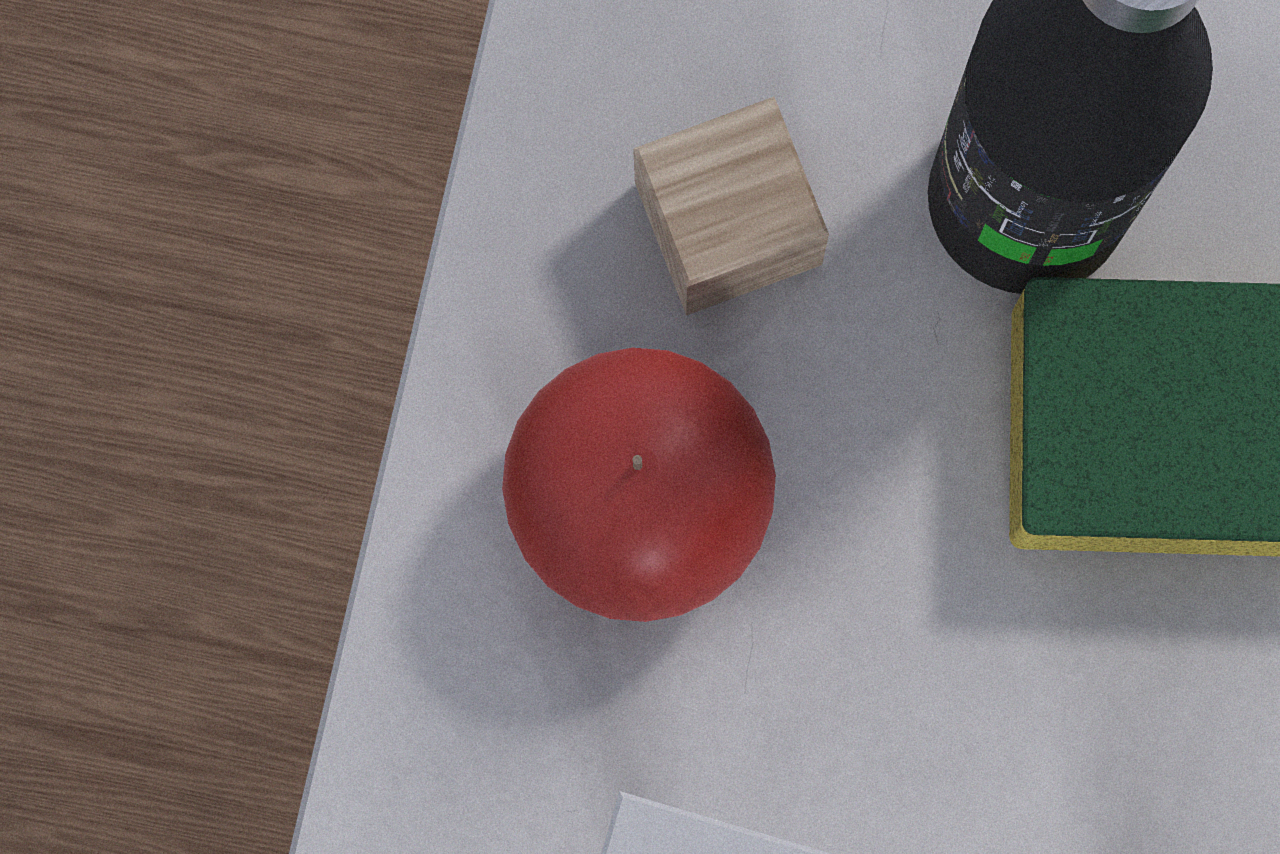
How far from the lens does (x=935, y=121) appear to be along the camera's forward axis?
0.896m

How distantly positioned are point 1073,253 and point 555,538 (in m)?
0.164

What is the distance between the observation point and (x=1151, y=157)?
2.453ft

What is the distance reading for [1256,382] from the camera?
843 millimetres

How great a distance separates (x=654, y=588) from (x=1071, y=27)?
0.205 metres

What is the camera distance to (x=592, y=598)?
32.50 inches

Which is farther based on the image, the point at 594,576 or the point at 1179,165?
the point at 1179,165

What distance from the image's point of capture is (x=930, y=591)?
873 millimetres

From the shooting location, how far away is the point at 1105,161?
29.30 inches

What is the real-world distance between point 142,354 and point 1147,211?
102.1cm

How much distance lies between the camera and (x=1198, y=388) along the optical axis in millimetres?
843

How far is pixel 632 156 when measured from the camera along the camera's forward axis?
895 mm

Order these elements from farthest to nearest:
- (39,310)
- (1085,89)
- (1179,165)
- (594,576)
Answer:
(39,310) > (1179,165) > (594,576) > (1085,89)

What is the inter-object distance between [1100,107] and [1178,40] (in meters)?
0.027

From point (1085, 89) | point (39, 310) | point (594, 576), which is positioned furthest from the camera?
point (39, 310)

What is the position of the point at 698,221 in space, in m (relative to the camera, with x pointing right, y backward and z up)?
(0.016, -0.848, 0.058)

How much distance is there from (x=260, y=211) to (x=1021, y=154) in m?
1.120

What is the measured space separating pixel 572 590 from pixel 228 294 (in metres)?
1.021

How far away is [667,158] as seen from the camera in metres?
0.851

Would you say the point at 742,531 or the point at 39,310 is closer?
the point at 742,531

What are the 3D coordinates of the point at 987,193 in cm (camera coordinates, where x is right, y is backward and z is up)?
(9.3, -80.3, 6.2)

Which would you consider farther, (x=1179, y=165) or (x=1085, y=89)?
(x=1179, y=165)

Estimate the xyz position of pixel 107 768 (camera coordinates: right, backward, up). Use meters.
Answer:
(-0.313, -1.768, -0.201)
